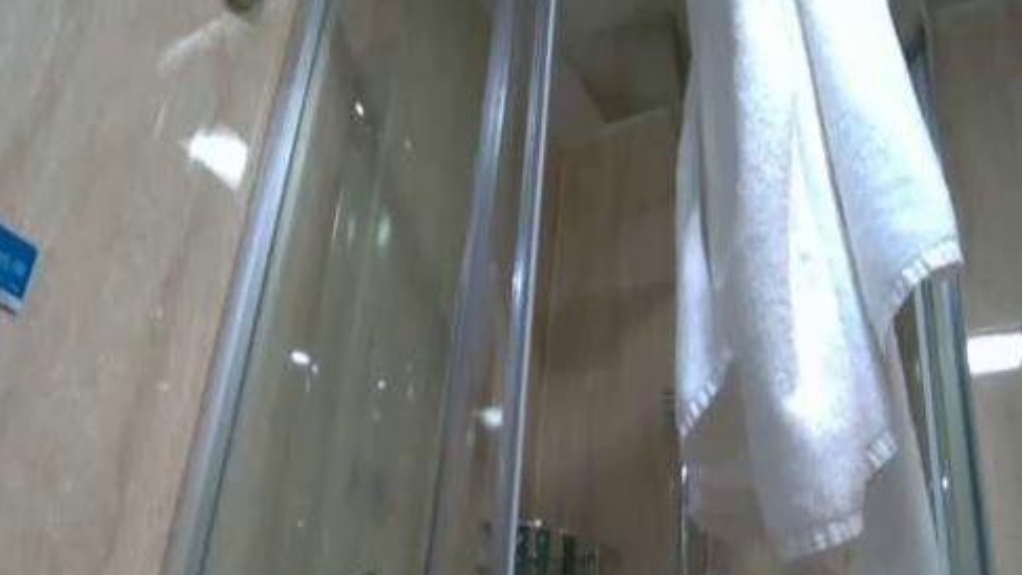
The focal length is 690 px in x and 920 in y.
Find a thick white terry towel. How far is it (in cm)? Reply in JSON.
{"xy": [815, 206], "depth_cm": 61.9}
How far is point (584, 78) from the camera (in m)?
1.446
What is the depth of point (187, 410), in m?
0.884
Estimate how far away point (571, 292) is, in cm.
174.5
